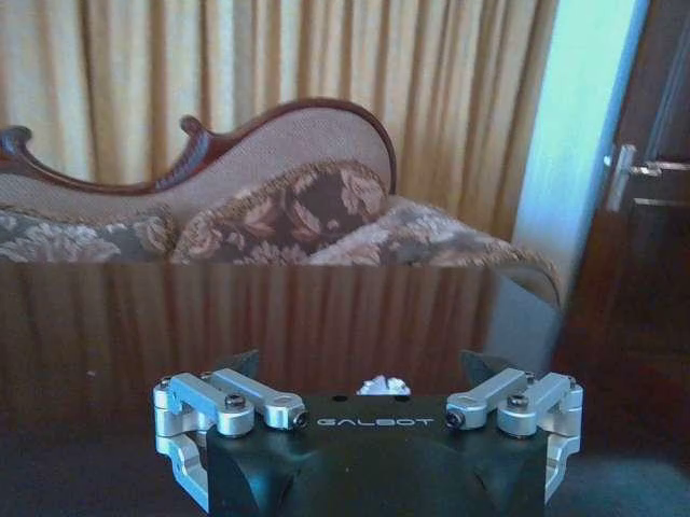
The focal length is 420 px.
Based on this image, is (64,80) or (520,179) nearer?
(64,80)

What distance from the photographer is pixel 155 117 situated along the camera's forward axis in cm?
194.4

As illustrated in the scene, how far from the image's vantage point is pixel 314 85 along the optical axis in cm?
209.1

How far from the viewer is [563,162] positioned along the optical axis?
1.770 metres

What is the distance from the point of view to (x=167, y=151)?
200.6cm

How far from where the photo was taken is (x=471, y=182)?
241.6cm

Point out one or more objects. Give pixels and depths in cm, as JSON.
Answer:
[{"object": "sofa", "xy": [271, 221], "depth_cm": 139.0}, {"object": "door", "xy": [647, 206], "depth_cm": 155.0}]

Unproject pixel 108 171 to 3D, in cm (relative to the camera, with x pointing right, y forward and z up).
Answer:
(-109.4, 198.1, 42.3)

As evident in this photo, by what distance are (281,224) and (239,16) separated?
112.0 cm

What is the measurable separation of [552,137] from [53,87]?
7.199 ft

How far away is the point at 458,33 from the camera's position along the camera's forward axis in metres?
2.161

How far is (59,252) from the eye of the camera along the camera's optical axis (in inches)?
49.91

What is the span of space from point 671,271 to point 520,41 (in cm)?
139.5

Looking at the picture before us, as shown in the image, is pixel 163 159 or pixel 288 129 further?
pixel 163 159

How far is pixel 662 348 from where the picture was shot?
173.7 cm

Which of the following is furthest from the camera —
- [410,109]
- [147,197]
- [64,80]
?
[410,109]

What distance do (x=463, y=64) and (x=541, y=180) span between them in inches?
30.50

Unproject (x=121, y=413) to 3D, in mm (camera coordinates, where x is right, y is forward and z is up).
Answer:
(-135, 259, -94)
